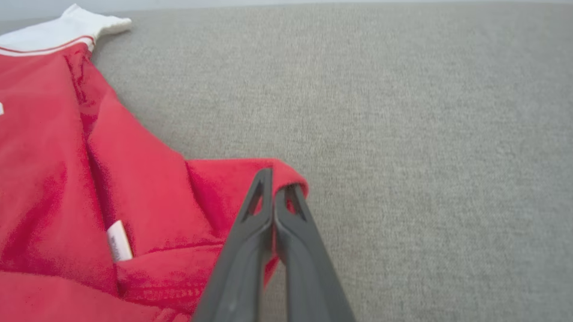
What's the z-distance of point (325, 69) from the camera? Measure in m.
Approx. 0.212m
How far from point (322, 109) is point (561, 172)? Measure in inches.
Approx. 5.3in
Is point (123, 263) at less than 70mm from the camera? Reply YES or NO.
NO
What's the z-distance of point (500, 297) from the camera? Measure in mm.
Approx. 120mm
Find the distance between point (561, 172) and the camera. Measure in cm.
Approx. 15.1cm
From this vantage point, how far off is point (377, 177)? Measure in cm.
Approx. 15.6cm
